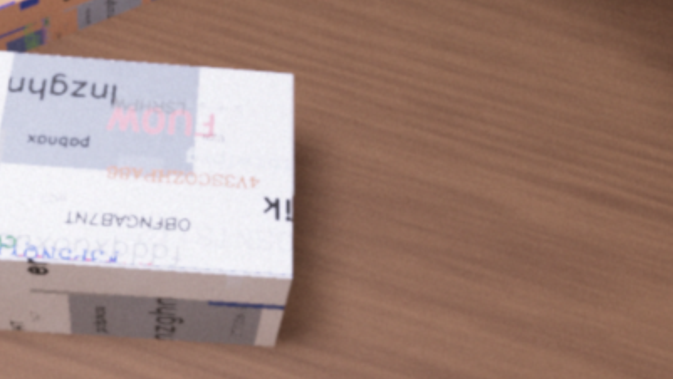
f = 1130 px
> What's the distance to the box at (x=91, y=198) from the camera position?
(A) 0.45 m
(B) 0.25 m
(A)
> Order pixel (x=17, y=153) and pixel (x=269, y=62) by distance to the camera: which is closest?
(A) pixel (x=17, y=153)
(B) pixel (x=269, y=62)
(A)
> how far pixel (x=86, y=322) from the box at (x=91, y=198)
0.06 m
